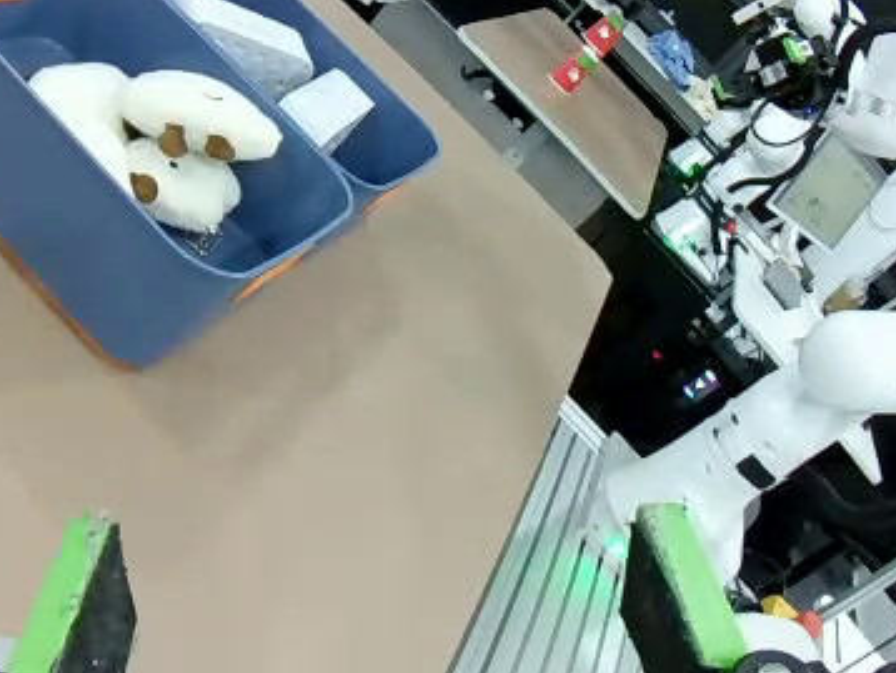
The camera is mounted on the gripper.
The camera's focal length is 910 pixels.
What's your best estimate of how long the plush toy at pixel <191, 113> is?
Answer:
9.7 cm
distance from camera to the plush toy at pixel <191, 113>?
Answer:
53.4 cm
